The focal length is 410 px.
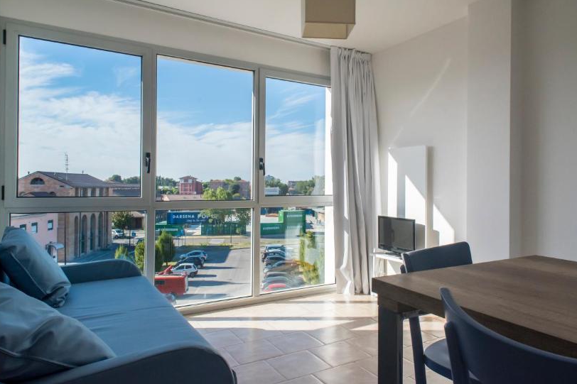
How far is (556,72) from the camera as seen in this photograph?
290cm

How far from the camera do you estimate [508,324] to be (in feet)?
3.20

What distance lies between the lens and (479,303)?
1.14 metres

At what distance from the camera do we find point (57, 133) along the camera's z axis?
328 cm

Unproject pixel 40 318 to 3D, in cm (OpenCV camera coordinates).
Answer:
(-74, 38, 127)

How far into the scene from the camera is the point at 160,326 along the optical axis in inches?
78.7

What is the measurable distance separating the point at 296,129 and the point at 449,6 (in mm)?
1895

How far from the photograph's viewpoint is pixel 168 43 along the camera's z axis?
3.68m

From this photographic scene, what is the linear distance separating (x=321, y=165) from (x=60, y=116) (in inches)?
101

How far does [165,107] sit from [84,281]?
5.31 feet

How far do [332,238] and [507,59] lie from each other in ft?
8.22

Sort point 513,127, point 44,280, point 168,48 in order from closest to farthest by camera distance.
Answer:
1. point 44,280
2. point 513,127
3. point 168,48

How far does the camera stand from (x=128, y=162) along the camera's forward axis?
11.6 ft

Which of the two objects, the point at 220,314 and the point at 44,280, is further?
the point at 220,314

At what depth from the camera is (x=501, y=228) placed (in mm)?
3076

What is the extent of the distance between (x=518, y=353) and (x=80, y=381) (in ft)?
3.68

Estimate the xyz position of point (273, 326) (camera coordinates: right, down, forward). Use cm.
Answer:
(-12, 112, 345)

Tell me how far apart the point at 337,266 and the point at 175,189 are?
1.88 m

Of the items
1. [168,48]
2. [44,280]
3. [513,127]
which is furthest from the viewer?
[168,48]

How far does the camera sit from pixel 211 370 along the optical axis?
1370 millimetres

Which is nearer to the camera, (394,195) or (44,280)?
(44,280)

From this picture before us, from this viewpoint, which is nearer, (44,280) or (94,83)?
(44,280)

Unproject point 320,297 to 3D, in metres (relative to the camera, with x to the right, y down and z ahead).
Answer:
(0.34, 1.11, 4.35)
